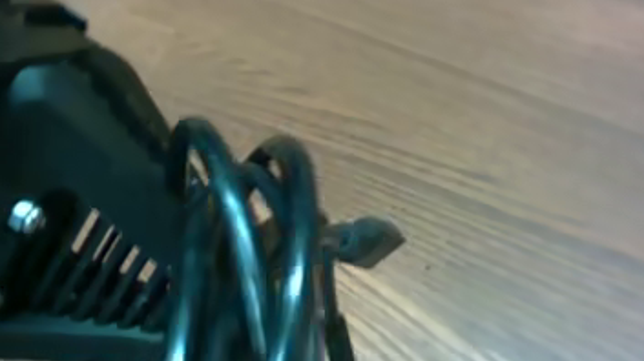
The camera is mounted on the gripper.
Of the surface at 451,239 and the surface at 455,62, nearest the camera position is the surface at 451,239.
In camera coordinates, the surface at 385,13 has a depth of 24.0 inches.
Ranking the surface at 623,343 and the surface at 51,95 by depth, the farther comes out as the surface at 623,343.
